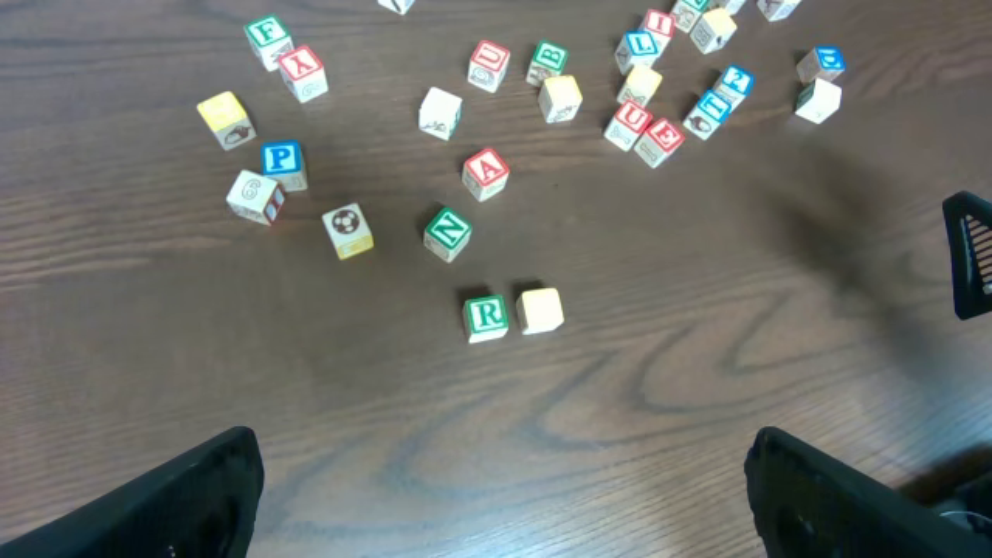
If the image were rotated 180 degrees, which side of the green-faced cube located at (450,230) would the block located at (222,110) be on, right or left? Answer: Right.
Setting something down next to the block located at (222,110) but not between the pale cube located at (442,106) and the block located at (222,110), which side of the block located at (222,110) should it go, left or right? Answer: Left.
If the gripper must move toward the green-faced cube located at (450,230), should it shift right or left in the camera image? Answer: Left.
